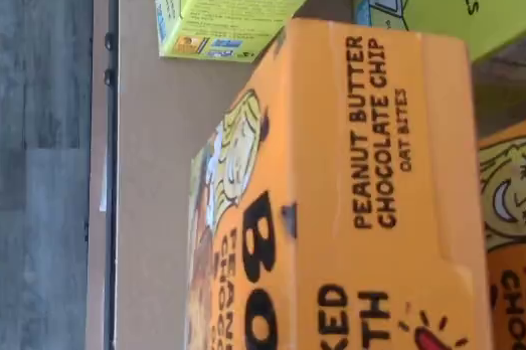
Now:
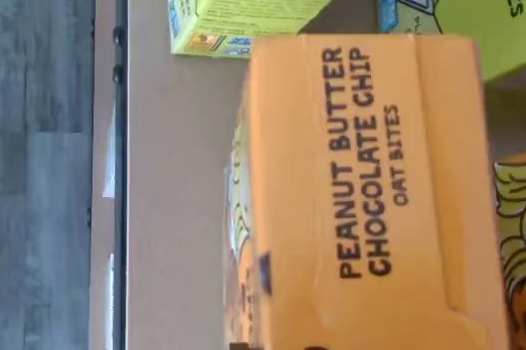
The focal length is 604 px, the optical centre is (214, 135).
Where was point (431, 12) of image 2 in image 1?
[400, 15]
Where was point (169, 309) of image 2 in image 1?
[156, 294]
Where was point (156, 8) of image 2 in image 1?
[145, 14]
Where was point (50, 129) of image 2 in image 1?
[49, 145]
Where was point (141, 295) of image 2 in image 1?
[130, 281]
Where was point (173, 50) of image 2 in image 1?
[161, 53]
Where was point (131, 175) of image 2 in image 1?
[121, 169]
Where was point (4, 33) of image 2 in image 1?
[4, 52]
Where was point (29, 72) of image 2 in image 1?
[28, 90]
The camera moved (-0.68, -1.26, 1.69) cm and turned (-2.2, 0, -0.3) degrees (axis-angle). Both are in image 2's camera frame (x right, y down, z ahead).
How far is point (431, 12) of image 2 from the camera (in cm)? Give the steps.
Same point in image 1: (400, 15)
Lens distortion: small
Without the rotation = (400, 15) rotated by (2.2, 0, 0.3) degrees = (402, -8)
Shift in x = 402 - 431 = -29 px
Pixels from centre = 402 - 214 = 188 px
Depth = (focal length * move right - pixels from centre * move ahead) / shift = (604 * (-0.68) - 188 * 1.69) / (-29) = (-410.72 - 317.72) / (-29) = -728.44 / (-29) = 25.1 cm
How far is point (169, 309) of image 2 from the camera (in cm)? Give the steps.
Same point in image 1: (156, 294)
Lens distortion: small
Without the rotation = (156, 294) rotated by (2.2, 0, 0.3) degrees = (156, 269)
Shift in y = 269 - 309 = -40 px
Pixels from centre = 269 - 135 = 134 px
Depth = (focal length * move down - pixels from centre * move ahead) / shift = (604 * (-1.26) - 134 * 1.69) / (-40) = (-761.04 - 226.46) / (-40) = -987.5 / (-40) = 24.7 cm
